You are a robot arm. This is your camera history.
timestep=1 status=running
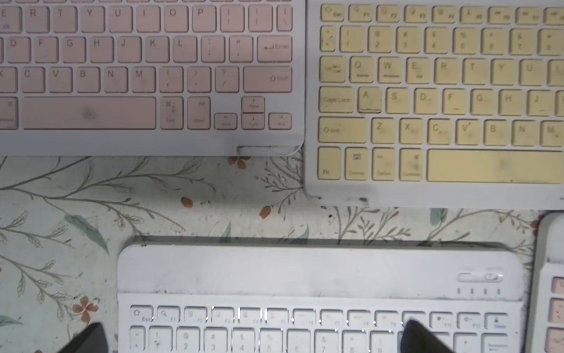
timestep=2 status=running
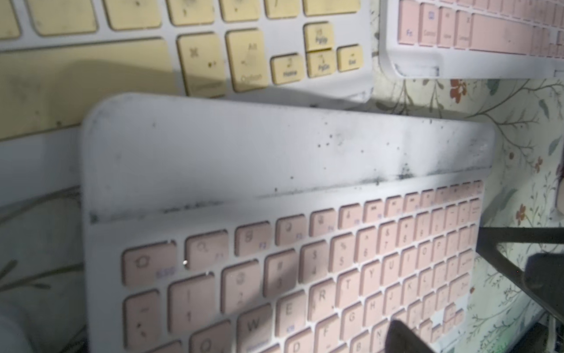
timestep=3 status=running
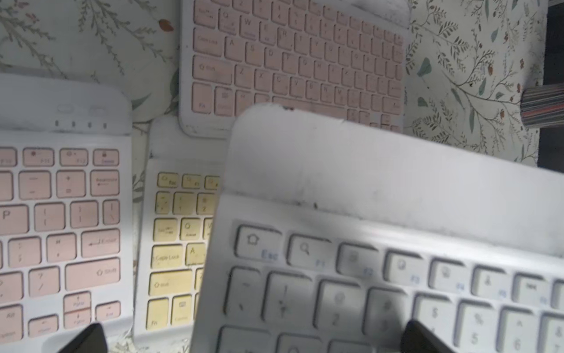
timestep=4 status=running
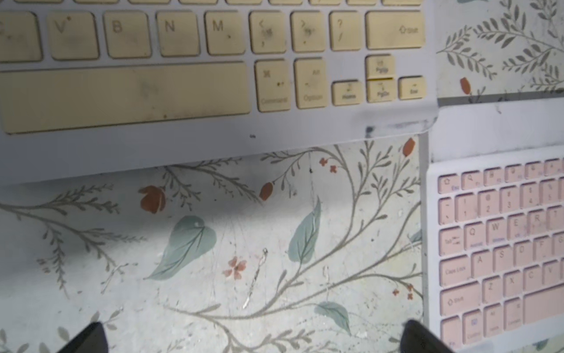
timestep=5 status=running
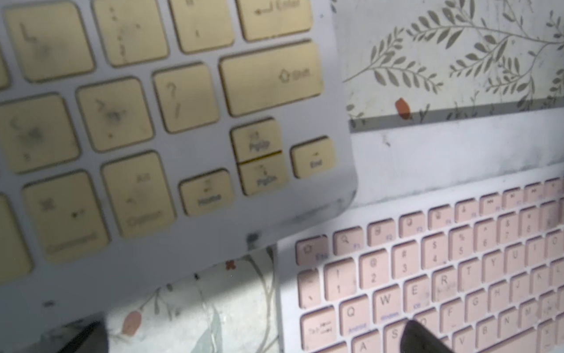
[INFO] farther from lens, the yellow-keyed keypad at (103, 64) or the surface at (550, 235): surface at (550, 235)
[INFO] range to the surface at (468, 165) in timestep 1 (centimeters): 19.3
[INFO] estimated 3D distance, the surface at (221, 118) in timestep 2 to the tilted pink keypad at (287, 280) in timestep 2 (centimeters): 6.1
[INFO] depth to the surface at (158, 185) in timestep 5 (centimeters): 7.2
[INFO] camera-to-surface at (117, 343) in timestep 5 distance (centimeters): 9.5
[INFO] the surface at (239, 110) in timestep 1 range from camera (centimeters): 18.0
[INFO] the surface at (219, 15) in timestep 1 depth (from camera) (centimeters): 17.6
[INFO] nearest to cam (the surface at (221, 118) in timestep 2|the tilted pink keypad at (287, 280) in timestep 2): surface at (221, 118) in timestep 2
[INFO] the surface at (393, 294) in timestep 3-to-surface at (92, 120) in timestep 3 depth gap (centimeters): 6.2
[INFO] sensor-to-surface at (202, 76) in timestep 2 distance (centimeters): 9.0
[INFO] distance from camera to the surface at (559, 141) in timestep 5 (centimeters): 17.8
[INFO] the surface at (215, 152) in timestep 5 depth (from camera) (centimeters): 7.7
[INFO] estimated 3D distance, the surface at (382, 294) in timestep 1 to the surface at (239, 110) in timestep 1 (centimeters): 13.9
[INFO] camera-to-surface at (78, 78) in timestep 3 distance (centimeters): 16.2
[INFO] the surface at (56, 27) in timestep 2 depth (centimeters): 6.8
